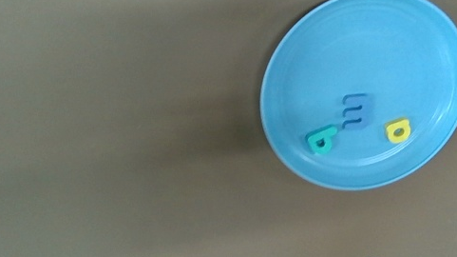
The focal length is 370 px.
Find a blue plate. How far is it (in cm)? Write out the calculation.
Location: (366, 86)
Opposite edges: (288, 166), (442, 12)
Size in the image = sqrt((442 - 288)^2 + (166 - 12)^2) = 218 px
Physical size ≈ 19.5 cm
Depth = focal length * physical size / size in the image = 370 * 19.5 / 218 = 33.1 cm
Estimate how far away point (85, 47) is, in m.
0.32
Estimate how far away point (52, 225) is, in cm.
38.9
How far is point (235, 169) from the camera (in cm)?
38.4
